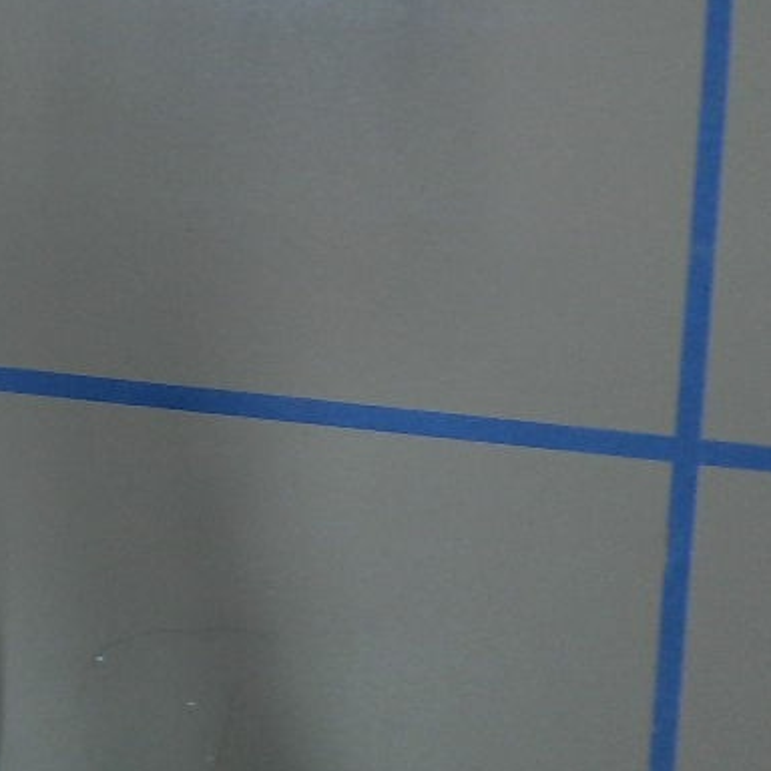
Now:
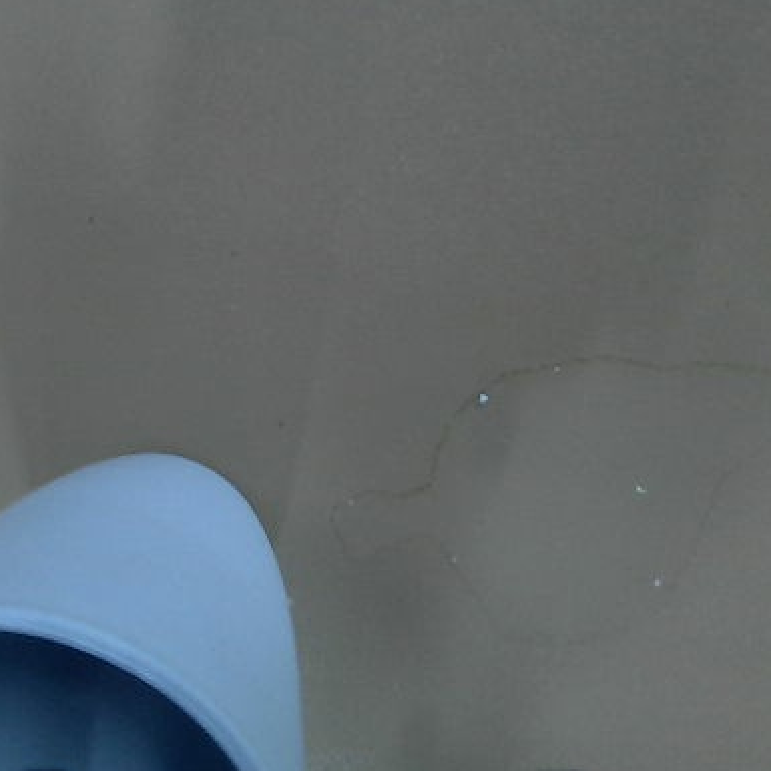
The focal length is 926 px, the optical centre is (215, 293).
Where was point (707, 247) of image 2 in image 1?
[206, 562]
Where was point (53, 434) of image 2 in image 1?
out of view
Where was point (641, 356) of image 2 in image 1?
[180, 625]
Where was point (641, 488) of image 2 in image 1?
[192, 701]
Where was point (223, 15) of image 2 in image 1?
out of view
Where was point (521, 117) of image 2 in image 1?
[100, 499]
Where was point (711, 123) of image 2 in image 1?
[197, 496]
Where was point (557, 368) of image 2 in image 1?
[137, 636]
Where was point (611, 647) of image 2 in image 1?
out of view
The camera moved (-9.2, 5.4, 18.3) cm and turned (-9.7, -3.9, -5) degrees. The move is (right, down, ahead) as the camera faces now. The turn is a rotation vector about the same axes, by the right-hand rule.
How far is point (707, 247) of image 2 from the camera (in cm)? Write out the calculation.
In image 1: (206, 562)
Lens distortion: small
Corrected for the turn = (206, 562) rotated by (9.7, 3.9, 5) degrees = (252, 400)
Shift in x = 252 − 707 = -455 px
Pixels from centre = 252 − 215 = 37 px
Depth = (focal length × move right − pixels from centre × move ahead) / shift = (926 × (-9.2) − 37 × 18.3) / (-455) = (-8519.2 − 677.1) / (-455) = -9196.3 / (-455) = 20.2 cm
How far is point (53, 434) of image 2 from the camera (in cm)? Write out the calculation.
In image 1: out of view, so can't triangulate
Estimated depth ≈ 22.7 cm
